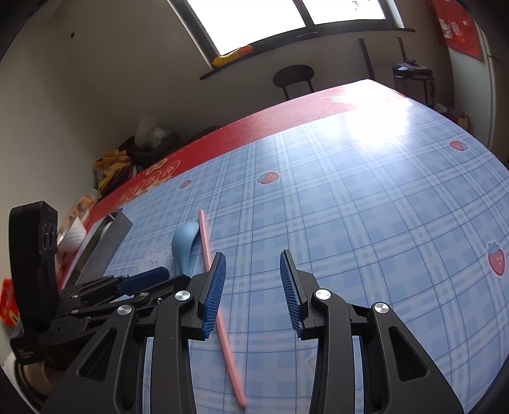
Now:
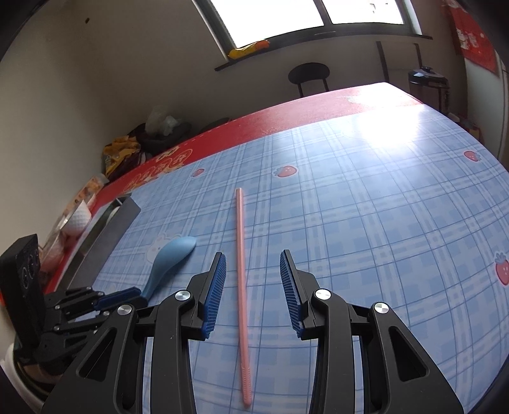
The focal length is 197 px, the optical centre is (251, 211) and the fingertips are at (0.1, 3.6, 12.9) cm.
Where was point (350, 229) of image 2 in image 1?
[332, 231]
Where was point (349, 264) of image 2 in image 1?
[331, 267]
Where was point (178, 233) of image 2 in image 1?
[167, 245]
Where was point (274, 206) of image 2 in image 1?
[257, 214]
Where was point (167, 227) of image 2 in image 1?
[158, 239]
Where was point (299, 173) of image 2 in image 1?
[282, 179]
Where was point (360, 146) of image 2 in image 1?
[342, 147]
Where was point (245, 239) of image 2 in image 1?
[230, 248]
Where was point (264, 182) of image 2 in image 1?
[248, 190]
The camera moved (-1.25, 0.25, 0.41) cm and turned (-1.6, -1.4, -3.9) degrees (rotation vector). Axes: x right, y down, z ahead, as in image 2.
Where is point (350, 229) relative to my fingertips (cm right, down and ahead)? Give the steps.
In image 1: (332, 231)
Lens distortion: too large to triangulate
Estimated depth ≈ 14.7 cm
Right of the camera ≈ 8.2 cm
Down from the camera ≈ 1.5 cm
Offset = (right, down, depth) - fingertips = (8.2, 1.5, 14.7) - (0.1, 3.6, 12.9) = (8.1, -2.1, 1.8) cm
Between the fingers? no
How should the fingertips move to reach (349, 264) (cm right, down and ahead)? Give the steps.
In image 1: (331, 267)
Lens distortion: too large to triangulate
Estimated depth ≈ 12.8 cm
Right of the camera ≈ 7.2 cm
Down from the camera ≈ 3.9 cm
Offset = (right, down, depth) - fingertips = (7.2, 3.9, 12.8) - (0.1, 3.6, 12.9) = (7.1, 0.3, -0.1) cm
Between the fingers? no
